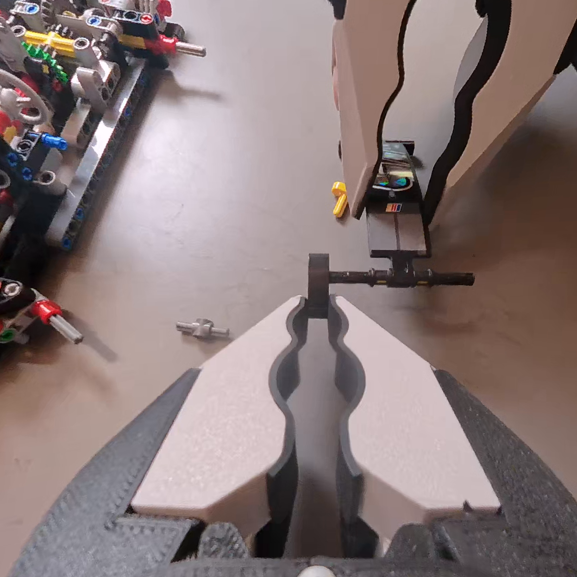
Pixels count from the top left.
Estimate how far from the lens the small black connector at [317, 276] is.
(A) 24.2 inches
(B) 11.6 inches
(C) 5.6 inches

(C)

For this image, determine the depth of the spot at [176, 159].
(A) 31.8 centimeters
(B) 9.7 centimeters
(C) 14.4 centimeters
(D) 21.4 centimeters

(D)

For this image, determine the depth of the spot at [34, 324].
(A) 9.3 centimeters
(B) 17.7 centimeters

(B)

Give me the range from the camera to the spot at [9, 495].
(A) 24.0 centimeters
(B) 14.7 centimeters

(B)

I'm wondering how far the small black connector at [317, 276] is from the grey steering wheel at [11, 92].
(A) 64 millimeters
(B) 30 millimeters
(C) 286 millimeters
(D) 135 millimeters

(D)

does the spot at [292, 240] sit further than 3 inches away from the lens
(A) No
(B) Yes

(B)

